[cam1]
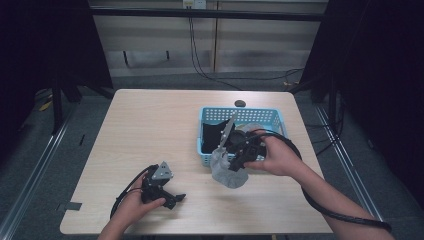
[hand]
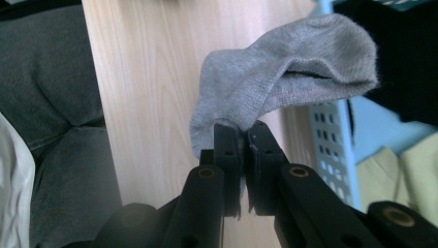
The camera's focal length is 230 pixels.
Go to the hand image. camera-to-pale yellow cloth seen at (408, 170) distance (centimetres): 21.5
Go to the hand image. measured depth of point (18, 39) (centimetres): 32.0
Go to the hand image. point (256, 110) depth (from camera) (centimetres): 9.9
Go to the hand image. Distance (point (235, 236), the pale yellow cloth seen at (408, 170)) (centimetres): 18.2
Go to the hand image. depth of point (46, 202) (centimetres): 31.8
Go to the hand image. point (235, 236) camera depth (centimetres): 23.9
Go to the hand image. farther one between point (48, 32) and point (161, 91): point (48, 32)
